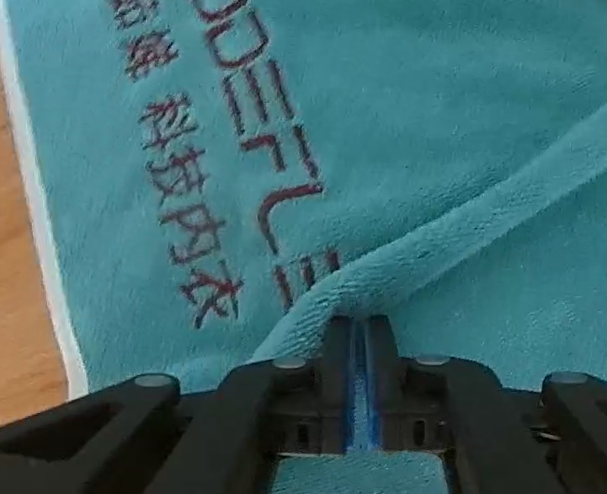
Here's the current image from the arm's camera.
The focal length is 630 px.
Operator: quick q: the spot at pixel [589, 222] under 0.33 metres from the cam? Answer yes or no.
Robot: Yes.
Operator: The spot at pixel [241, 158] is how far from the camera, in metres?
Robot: 0.174
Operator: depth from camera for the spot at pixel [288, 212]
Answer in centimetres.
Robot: 17.0
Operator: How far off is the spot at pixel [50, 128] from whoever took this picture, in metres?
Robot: 0.184
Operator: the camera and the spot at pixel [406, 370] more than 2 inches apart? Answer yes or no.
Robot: Yes.
